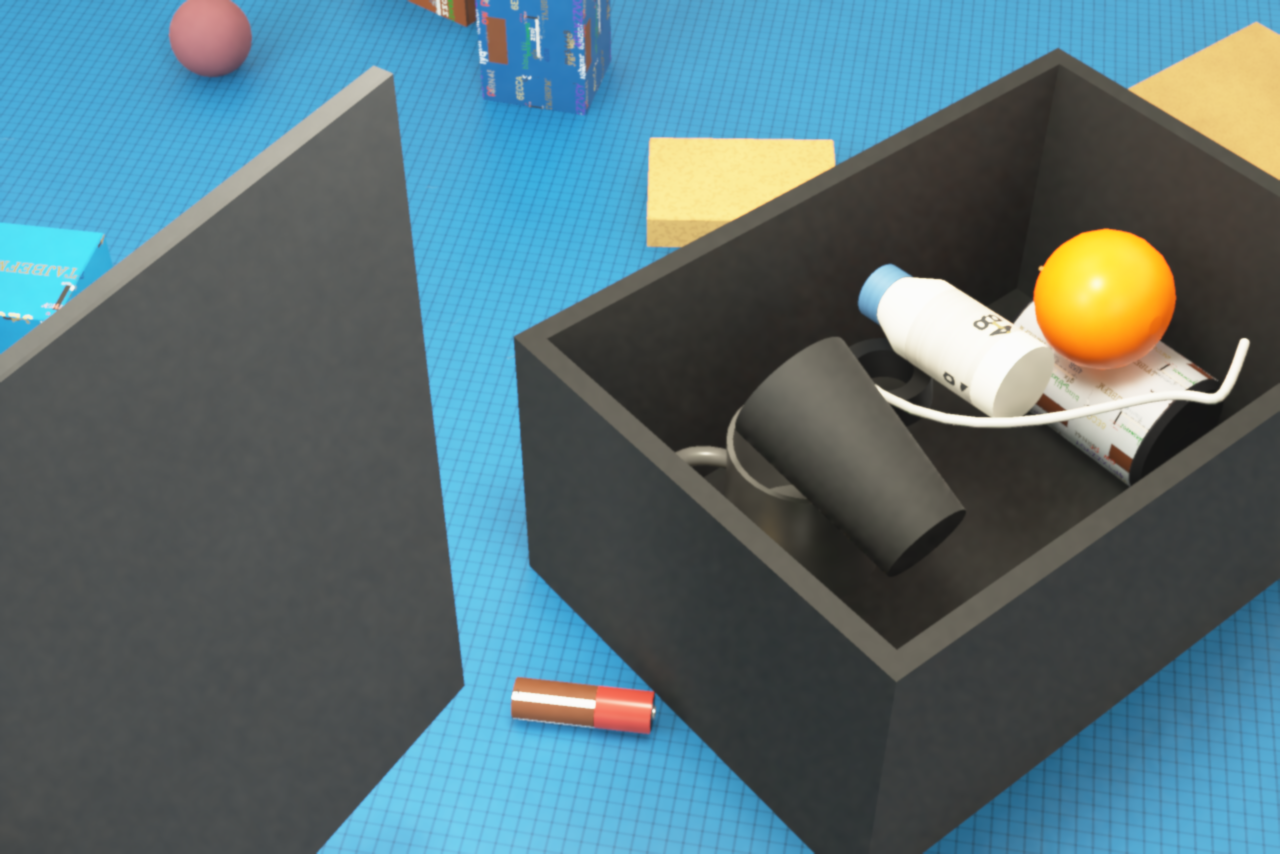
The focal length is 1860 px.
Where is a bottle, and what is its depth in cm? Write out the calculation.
Pixel: (958, 342)
Edges: (867, 280), (1040, 395)
Apparent size = √((1040 − 867)² + (395 − 280)²) = 208 px
Physical size ≈ 10.7 cm
Depth = focal length × physical size ÷ apparent size = 1860 × 10.7 ÷ 208 = 95.7 cm
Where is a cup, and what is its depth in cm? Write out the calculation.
Pixel: (851, 456)
Edges: (775, 371), (943, 539)
Apparent size = √((943 − 775)² + (539 − 371)²) = 238 px
Physical size ≈ 11.4 cm
Depth = focal length × physical size ÷ apparent size = 1860 × 11.4 ÷ 238 = 89.1 cm
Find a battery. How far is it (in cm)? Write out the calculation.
Pixel: (583, 705)
Edges: (512, 697), (655, 713)
Apparent size = √((655 − 512)² + (713 − 697)²) = 144 px
Physical size ≈ 7.2 cm
Depth = focal length × physical size ÷ apparent size = 1860 × 7.2 ÷ 144 = 93.0 cm
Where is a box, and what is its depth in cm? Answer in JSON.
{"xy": [721, 181], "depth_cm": 120.1}
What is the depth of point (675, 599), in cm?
87.6
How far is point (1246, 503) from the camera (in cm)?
89.5
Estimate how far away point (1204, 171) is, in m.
0.991
